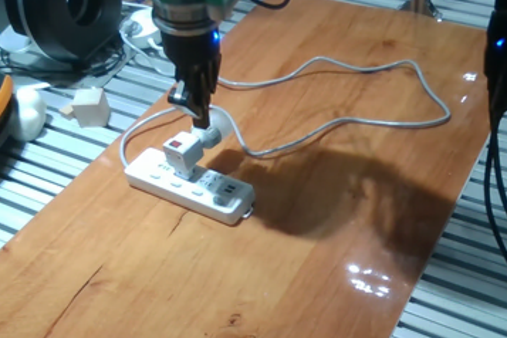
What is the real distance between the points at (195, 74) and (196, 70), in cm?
0.6
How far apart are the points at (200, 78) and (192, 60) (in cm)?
4.0
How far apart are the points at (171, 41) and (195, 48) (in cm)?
3.2
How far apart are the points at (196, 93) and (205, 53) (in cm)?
7.7
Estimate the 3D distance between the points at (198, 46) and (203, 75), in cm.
5.9
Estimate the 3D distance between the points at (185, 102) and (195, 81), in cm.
3.7
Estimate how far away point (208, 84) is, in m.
0.93
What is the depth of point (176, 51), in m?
0.84
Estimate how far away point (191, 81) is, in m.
0.88
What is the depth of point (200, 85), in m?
0.90
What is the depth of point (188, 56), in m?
0.84
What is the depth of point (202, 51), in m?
0.85
